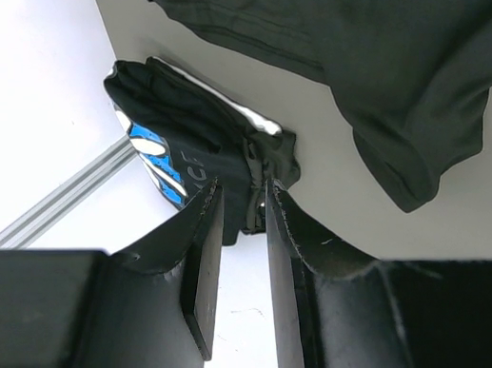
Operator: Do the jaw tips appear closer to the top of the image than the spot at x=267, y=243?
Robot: Yes.
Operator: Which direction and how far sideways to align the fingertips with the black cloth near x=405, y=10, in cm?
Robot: 10 centimetres to the right.
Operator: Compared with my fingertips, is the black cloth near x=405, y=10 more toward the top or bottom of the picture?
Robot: Top.
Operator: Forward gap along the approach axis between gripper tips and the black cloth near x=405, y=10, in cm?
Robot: Around 12 centimetres.
